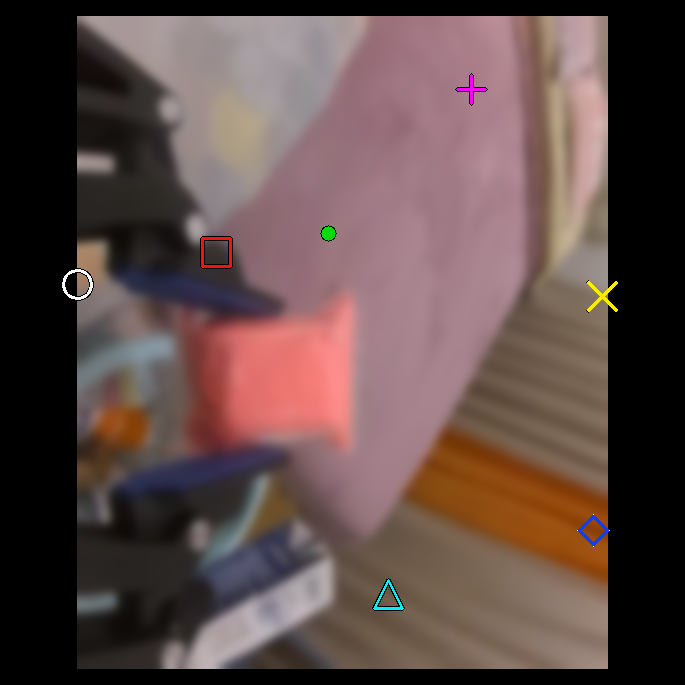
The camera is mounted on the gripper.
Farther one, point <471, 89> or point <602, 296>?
point <602, 296>
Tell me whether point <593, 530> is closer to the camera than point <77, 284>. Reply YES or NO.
NO
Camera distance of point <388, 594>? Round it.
approx. 149 cm
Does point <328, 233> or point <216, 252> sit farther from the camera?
point <328, 233>
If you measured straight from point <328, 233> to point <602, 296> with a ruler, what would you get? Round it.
approx. 241 cm
